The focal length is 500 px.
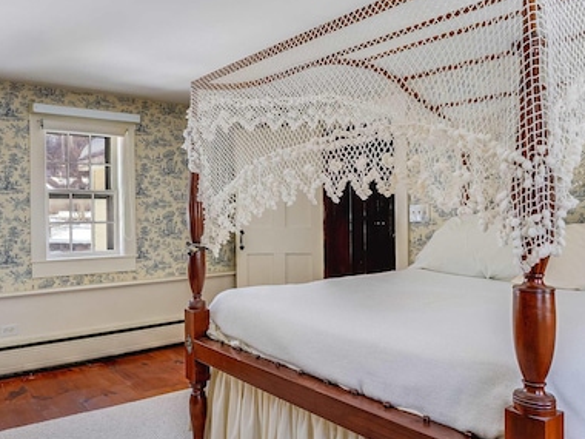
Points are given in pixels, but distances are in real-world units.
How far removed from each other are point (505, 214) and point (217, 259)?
4017 millimetres

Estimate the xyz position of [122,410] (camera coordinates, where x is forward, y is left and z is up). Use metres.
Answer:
(2.93, 1.04, -1.17)

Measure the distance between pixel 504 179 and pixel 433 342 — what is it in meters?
0.54

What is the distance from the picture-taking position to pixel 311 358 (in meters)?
1.73

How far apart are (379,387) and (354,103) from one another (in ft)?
2.91

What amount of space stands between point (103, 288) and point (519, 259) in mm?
3561

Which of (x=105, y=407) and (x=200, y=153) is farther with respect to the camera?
(x=105, y=407)

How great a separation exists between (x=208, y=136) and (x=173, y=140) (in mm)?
2534

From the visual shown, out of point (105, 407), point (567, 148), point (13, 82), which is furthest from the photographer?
point (13, 82)

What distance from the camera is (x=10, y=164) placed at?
138 inches

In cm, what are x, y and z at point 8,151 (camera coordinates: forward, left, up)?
(351, 218, 52)

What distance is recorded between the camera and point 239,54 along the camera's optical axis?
315 centimetres

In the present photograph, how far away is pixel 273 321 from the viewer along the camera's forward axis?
192 centimetres

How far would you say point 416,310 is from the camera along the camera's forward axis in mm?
1911

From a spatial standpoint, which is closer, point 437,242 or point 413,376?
point 413,376

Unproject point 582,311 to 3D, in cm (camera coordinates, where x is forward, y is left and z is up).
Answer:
(185, -95, -31)

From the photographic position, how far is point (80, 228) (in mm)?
4003

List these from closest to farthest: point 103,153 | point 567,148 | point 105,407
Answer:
point 567,148, point 105,407, point 103,153

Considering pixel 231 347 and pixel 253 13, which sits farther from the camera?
pixel 253 13

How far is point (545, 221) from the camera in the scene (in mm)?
1105

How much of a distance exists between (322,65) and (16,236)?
294cm

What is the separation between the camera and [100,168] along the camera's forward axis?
163 inches

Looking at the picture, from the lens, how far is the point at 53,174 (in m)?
3.83
